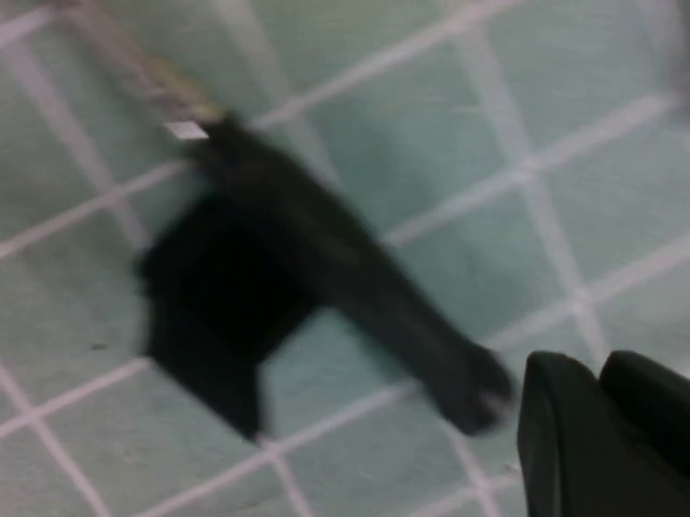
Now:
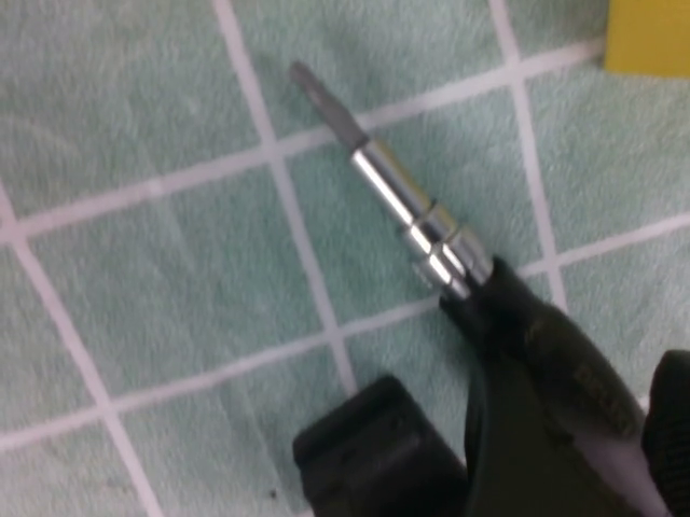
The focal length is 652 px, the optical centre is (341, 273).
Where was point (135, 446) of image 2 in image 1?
out of view
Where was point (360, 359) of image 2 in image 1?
[142, 214]
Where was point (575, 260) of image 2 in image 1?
[309, 103]
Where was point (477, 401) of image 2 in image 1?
on the gripper
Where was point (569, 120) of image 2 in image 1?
out of view
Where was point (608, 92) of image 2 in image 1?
out of view
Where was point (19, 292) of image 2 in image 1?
out of view
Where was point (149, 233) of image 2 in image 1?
out of view
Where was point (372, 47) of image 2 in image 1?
out of view
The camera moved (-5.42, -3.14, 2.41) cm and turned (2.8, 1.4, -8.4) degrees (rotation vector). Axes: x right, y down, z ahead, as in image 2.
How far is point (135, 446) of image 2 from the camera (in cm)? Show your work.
Match in image 1: out of view, so can't triangulate
Depth ≈ 13.3 cm
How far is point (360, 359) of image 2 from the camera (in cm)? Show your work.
Match in image 1: (142, 214)
Lens distortion: small
With the camera's turn undone = (142, 214) rotated by (-2.8, -1.4, 8.4) degrees = (134, 216)
Disparity in x = 134 − 360 = -226 px
Pixels from centre = 134 − 341 = -207 px
Depth = (focal length × move right − pixels from centre × move ahead) / disparity = (652 × (-5.42) − (-207) × 2.41) / (-226) = (-3533.84 − (-498.87)) / (-226) = -3034.97 / (-226) = 13.4 cm
